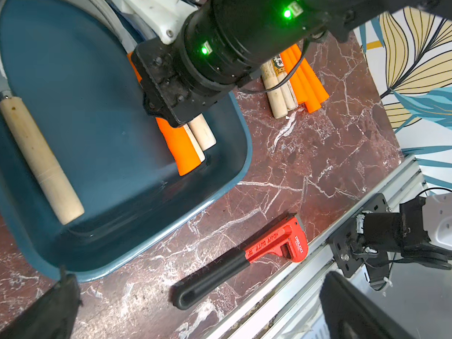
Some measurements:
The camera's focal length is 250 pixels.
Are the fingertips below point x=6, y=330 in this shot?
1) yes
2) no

2

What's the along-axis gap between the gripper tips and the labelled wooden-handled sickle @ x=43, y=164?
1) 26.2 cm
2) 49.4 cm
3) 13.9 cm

3

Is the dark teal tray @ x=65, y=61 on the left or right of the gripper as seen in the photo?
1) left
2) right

1

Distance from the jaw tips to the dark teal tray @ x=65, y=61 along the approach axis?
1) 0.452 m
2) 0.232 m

2

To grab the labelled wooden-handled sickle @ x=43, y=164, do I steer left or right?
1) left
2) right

1

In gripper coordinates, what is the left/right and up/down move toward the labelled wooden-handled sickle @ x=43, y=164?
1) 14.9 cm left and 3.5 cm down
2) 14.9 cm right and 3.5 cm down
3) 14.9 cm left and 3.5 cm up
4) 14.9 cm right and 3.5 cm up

1

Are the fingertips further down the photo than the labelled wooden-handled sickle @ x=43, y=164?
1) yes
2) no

1

